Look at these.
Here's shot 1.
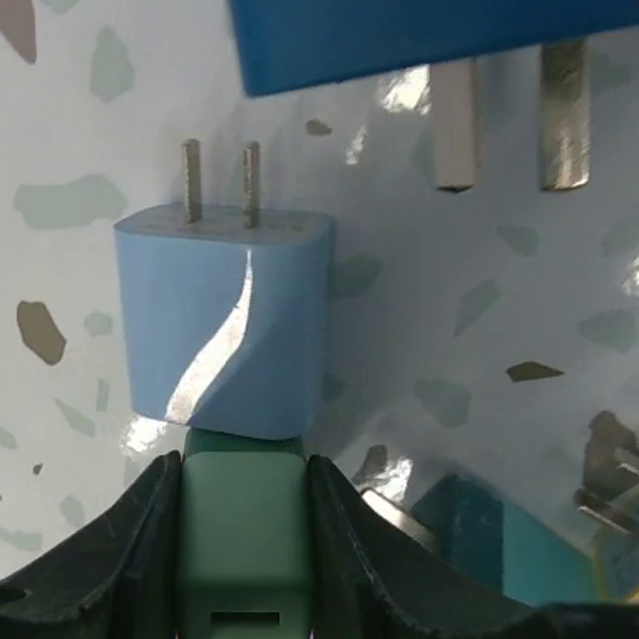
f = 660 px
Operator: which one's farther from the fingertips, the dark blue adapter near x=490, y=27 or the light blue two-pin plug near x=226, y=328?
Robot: dark blue adapter
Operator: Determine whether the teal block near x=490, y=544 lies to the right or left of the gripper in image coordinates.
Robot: right
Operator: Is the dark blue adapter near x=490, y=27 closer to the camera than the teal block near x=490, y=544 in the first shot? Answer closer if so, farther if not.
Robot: closer
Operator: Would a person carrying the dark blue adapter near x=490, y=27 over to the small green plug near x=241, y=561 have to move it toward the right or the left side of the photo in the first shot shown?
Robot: left
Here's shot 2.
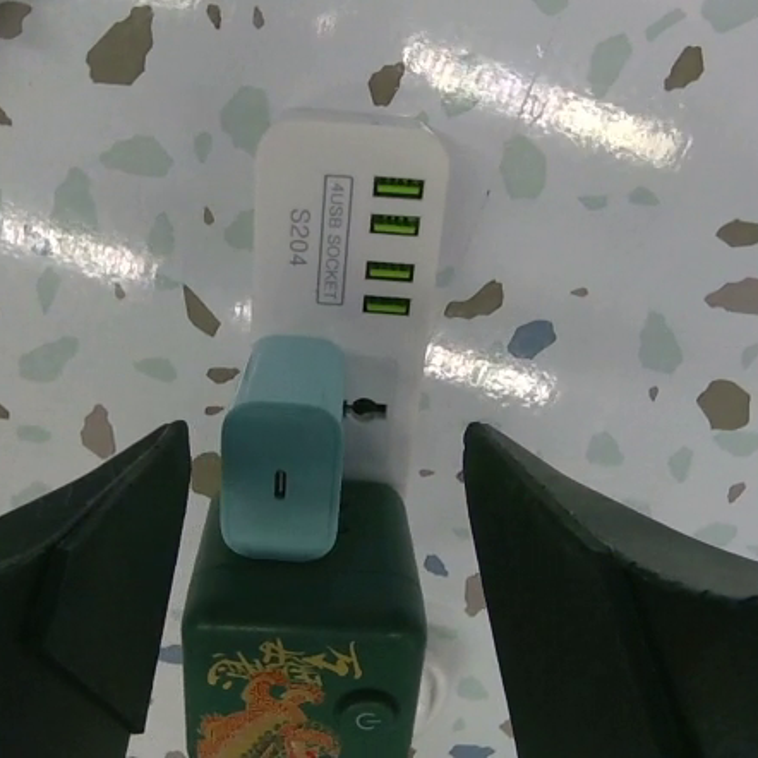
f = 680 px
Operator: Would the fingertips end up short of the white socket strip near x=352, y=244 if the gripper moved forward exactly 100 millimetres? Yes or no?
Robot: No.
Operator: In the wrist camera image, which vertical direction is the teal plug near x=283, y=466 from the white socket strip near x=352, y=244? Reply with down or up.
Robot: down
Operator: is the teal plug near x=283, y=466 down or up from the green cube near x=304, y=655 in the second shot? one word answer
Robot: up
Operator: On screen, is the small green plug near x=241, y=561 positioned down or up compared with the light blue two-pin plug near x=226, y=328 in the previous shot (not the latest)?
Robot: down
